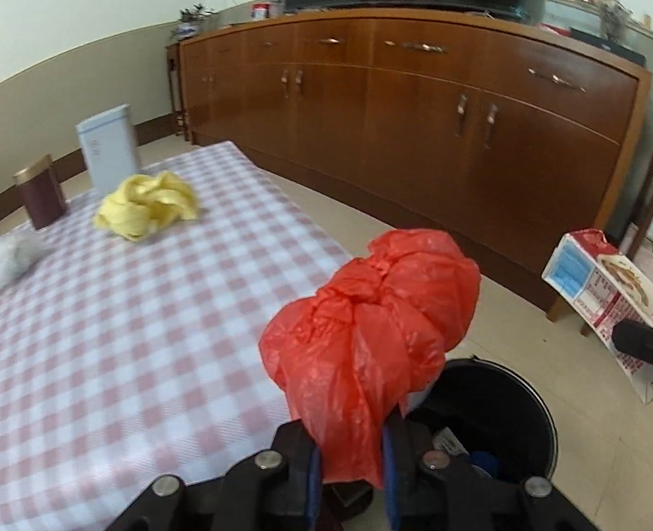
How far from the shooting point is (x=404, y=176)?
1044 mm

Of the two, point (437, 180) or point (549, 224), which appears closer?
point (549, 224)

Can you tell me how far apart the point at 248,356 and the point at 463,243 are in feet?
3.05

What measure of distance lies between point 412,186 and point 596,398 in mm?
836

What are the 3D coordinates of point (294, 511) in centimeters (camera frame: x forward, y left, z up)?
(5.9, 0.8, -5.3)

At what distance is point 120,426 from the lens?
158mm

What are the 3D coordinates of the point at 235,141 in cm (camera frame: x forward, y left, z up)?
(171.7, 50.0, 68.9)

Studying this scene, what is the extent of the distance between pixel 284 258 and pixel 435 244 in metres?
0.17

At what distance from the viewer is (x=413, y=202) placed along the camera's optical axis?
3.507ft

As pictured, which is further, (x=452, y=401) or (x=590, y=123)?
(x=590, y=123)

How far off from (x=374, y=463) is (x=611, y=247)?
0.20m

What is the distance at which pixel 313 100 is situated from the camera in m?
1.17

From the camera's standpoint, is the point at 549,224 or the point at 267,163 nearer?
the point at 549,224

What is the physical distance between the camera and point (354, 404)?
0.09 metres

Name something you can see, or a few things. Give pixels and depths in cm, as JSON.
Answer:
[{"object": "off-centre release likely missing bin", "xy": [526, 408], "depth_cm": 40.3}]

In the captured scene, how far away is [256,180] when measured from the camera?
16.36 inches

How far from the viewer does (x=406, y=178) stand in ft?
3.43

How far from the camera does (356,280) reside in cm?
12.3
